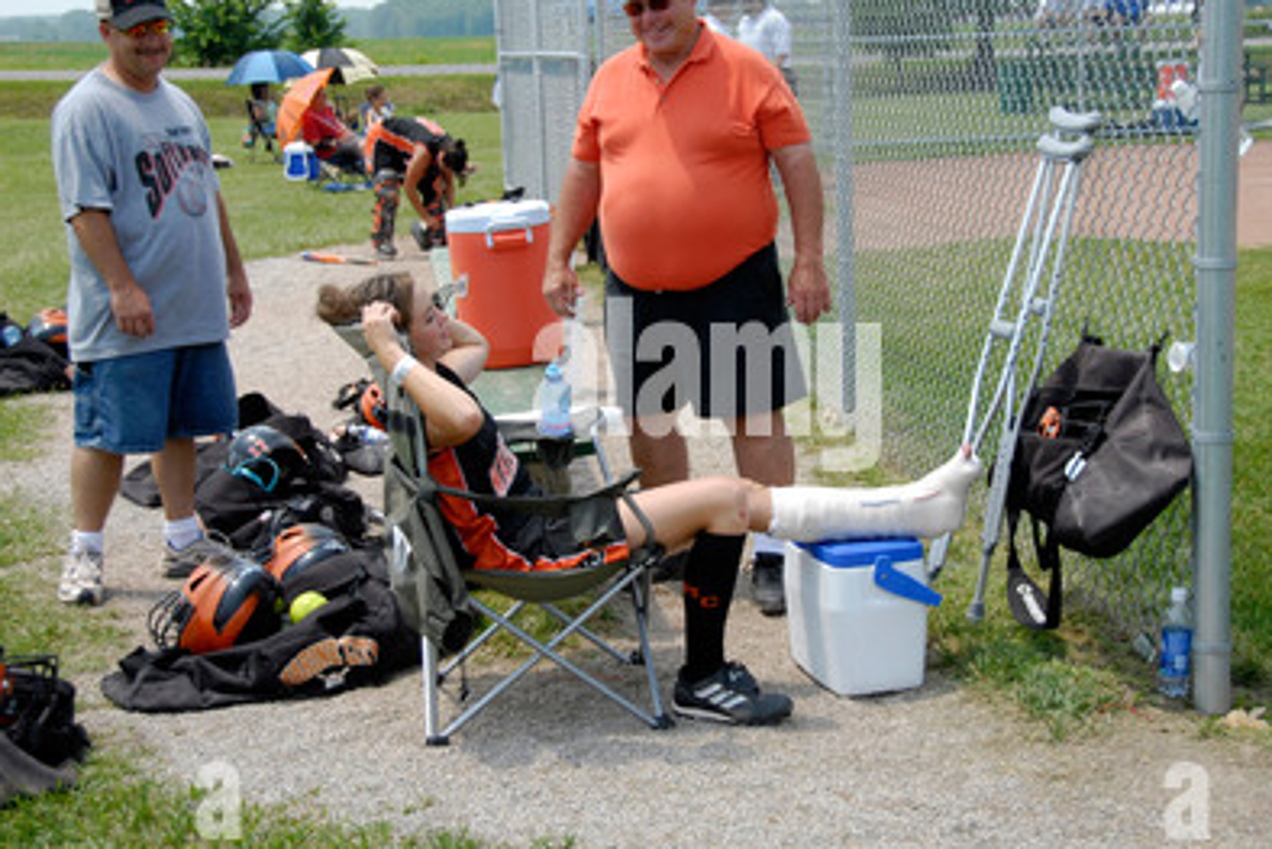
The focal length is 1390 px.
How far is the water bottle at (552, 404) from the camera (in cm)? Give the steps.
Edges: (552, 360), (556, 439)
Actual span ≈ 26.8 cm
Span in the image = sqrt((556 - 552)^2 + (439 - 360)^2) = 79 px
Depth = focal length * actual span / span in the image = 1390 * 26.8 / 79 = 471.5 cm
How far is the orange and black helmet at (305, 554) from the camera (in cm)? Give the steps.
Edges: (267, 571), (339, 533)
Actual span ≈ 28.4 cm
Span in the image = sqrt((339 - 267)^2 + (571 - 533)^2) = 81 px
Depth = focal length * actual span / span in the image = 1390 * 28.4 / 81 = 487.4 cm
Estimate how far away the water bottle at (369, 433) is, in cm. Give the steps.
Edges: (346, 428), (388, 440)
Actual span ≈ 21.1 cm
Span in the image = sqrt((388 - 346)^2 + (440 - 428)^2) = 44 px
Depth = focal length * actual span / span in the image = 1390 * 21.1 / 44 = 666.6 cm
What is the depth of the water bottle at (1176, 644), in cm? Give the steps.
Edges: (1176, 586), (1173, 700)
Actual span ≈ 32.0 cm
Span in the image = sqrt((1176 - 1173)^2 + (700 - 586)^2) = 114 px
Depth = focal length * actual span / span in the image = 1390 * 32.0 / 114 = 390.2 cm
